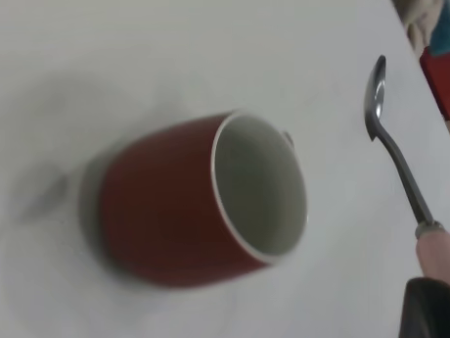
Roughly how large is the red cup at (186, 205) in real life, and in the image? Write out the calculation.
Actual size ≈ 11.4 cm
Opposite edges: (100, 227), (301, 177)
Size in the image = √((301 − 100)² + (227 − 177)²) = 207 px
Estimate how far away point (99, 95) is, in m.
0.354
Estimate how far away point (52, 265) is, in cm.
30.3
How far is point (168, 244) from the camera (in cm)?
29.6
